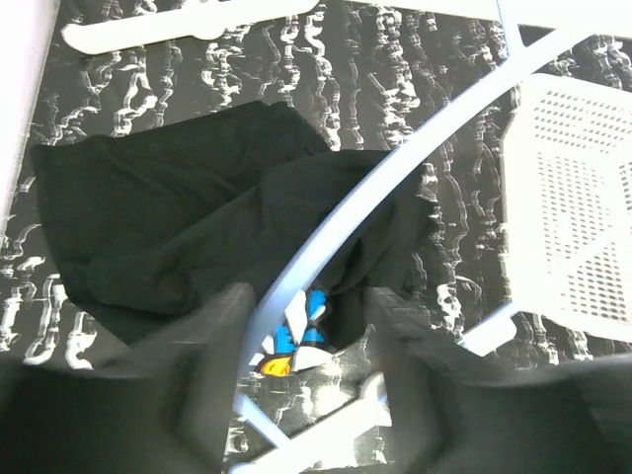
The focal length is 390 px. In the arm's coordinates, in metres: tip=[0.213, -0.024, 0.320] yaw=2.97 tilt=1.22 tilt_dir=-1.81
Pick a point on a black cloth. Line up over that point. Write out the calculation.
Black cloth: at (168, 214)
Spot straight below the gripper: (312, 290)
Offset right in the image ≈ -0.128 m
Offset up in the image ≈ 0.153 m
Image right, in the arm's axes = (cos(yaw), sin(yaw)) = (cos(2.97), sin(2.97)) = (-0.985, 0.171)
Image up, in the arm's axes = (-sin(yaw), cos(yaw)) = (-0.171, -0.985)
Move = offset right × image right + offset up × image up = -0.128 × (-0.985, 0.171) + 0.153 × (-0.171, -0.985) = (0.100, -0.173) m
Goal = tip + move = (0.213, -0.024) + (0.100, -0.173) = (0.313, -0.197) m
Length of the move = √(0.100² + (-0.173)²) = 0.200 m
Lined up before moving (within 0.02 m)? 0.200 ≥ 0.02, so no
